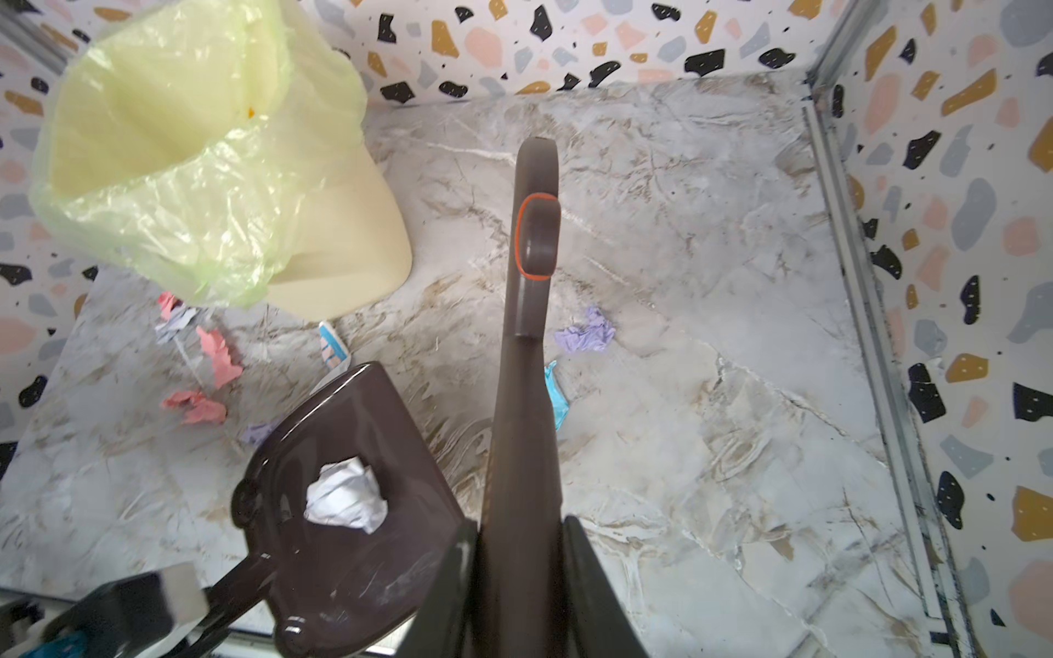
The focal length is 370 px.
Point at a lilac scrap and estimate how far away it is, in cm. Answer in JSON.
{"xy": [579, 339], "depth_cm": 44.5}
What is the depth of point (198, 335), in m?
0.548
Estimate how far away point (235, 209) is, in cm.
28.0
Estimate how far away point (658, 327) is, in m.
0.444
